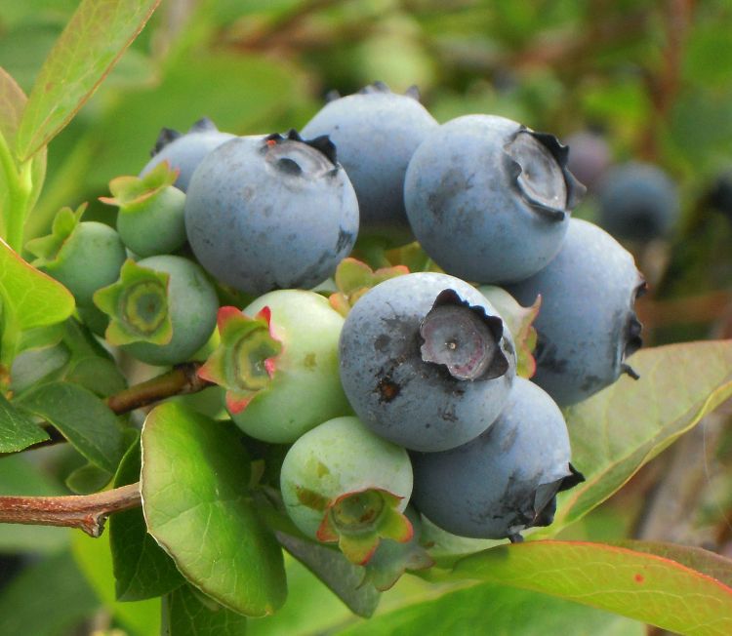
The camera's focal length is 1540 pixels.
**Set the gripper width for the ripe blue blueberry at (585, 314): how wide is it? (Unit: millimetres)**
15 millimetres

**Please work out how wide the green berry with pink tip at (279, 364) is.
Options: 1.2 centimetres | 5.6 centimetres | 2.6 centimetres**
1.2 centimetres

